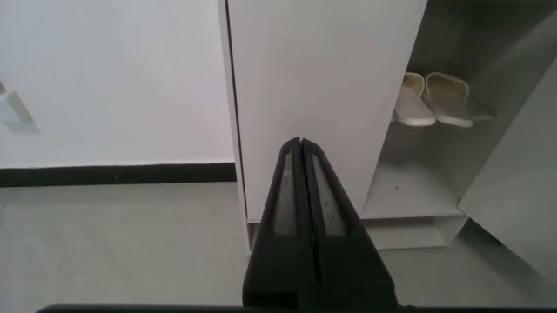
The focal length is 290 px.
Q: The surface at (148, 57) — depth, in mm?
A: 598 mm
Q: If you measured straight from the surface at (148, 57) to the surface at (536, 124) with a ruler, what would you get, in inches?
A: 27.8 in
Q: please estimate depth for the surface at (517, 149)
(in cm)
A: 46.5 cm
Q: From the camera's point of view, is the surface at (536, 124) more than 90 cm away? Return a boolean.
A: false
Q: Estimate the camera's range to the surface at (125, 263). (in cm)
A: 64.4 cm
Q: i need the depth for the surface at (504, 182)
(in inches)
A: 19.6 in
